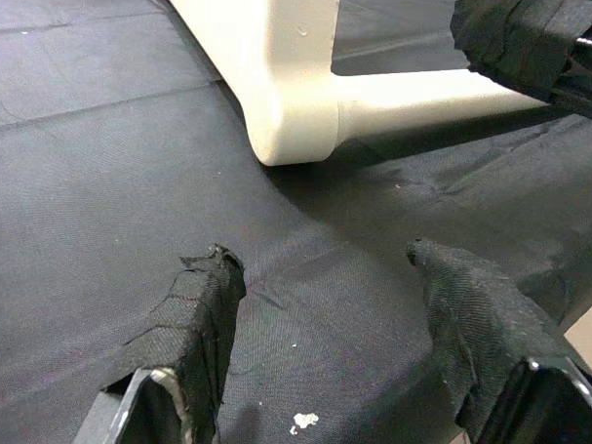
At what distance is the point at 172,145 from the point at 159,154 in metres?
0.01

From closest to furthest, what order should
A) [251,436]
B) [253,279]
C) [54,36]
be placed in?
1. [251,436]
2. [253,279]
3. [54,36]

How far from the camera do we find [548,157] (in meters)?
0.27

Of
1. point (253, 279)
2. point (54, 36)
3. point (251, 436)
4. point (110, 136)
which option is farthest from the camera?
point (54, 36)

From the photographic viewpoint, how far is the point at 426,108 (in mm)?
240

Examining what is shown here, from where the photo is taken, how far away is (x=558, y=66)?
4.90 inches

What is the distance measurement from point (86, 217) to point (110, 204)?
1.4cm

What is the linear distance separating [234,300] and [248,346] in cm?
6.7

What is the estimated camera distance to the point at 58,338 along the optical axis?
15.2cm

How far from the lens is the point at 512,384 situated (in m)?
0.06

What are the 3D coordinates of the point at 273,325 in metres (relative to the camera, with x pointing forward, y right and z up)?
(0.163, -0.009, -0.043)

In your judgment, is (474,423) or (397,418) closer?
(474,423)

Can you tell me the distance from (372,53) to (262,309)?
33.1 centimetres

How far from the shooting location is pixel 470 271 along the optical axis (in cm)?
8.2

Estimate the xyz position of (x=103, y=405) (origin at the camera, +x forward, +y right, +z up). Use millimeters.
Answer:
(60, -29, -28)

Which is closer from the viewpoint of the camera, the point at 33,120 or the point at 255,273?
the point at 255,273

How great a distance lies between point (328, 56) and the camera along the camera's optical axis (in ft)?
0.67

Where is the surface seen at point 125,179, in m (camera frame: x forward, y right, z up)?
(0.229, -0.099, 0.025)

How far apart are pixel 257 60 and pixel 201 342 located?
0.17 metres

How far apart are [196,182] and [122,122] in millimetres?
92

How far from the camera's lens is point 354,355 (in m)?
0.15

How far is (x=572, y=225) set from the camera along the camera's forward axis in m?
0.22
